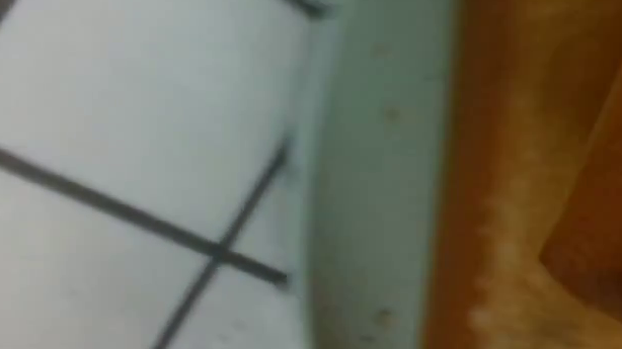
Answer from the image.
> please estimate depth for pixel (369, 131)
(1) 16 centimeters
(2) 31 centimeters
(1)
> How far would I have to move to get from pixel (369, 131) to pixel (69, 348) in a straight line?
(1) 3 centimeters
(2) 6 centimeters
(2)
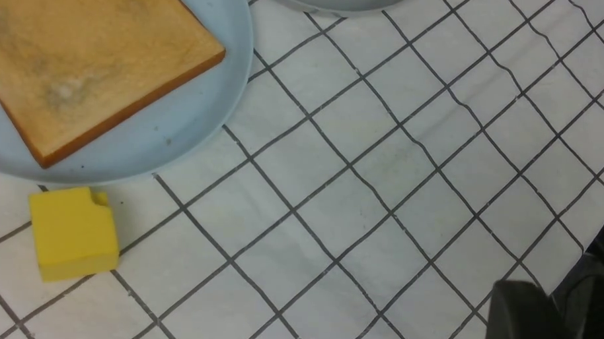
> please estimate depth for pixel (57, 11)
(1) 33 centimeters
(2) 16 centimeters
(1)
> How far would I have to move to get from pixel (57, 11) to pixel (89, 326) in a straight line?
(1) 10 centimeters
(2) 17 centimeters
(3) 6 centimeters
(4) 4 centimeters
(2)
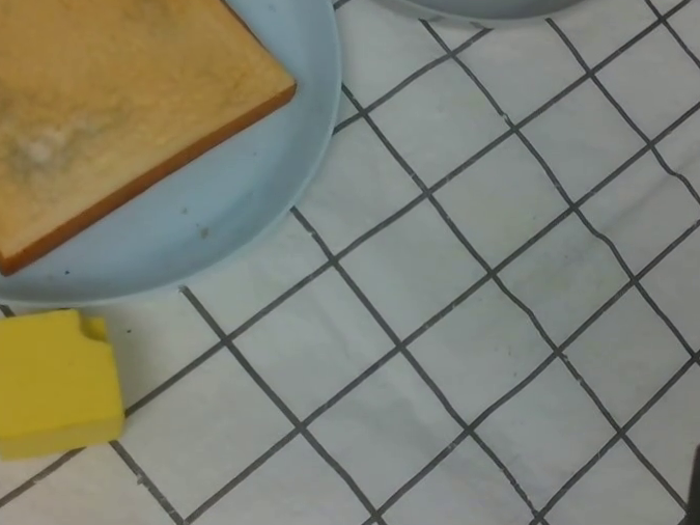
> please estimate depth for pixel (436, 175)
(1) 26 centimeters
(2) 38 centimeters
(2)
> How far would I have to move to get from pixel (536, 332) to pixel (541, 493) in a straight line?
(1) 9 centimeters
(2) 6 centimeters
(2)
